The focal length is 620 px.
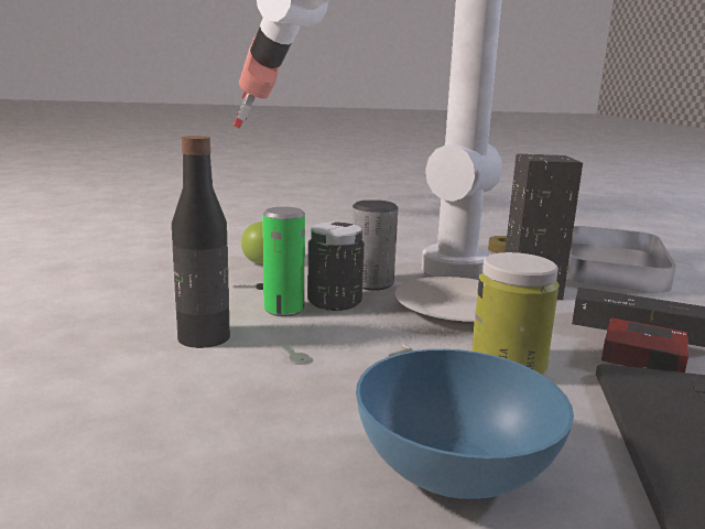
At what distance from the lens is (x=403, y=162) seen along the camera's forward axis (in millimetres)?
2176

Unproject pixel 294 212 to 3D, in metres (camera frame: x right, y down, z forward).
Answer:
(-0.072, -0.065, 0.768)

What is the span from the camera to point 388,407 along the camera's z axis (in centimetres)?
53.3

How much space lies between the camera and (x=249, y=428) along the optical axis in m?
0.547

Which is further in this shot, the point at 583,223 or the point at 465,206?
the point at 583,223

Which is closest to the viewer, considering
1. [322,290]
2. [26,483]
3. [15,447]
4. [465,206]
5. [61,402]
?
[26,483]

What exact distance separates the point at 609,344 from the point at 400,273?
0.364 m

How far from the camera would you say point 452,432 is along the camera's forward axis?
0.540 meters

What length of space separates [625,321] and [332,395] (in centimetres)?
38.1

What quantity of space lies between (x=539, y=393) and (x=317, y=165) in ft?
5.245

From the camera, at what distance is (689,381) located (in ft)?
2.079

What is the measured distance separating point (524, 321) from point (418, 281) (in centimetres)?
28.8

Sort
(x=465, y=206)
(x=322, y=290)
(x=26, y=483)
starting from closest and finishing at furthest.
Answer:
(x=26, y=483) → (x=322, y=290) → (x=465, y=206)

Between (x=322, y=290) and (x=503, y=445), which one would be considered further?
(x=322, y=290)

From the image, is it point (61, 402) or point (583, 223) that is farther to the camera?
point (583, 223)

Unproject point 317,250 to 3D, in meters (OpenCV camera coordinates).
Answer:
(-0.045, -0.018, 0.796)

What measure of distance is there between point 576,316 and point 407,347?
0.796 feet

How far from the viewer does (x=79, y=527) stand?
0.423m

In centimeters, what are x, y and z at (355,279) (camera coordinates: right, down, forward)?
(0.4, 2.0, 81.1)

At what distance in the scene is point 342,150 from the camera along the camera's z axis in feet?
8.011

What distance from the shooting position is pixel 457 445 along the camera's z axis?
52.5 cm

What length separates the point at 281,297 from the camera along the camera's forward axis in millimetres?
781

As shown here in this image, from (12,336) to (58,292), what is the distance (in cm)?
14.6
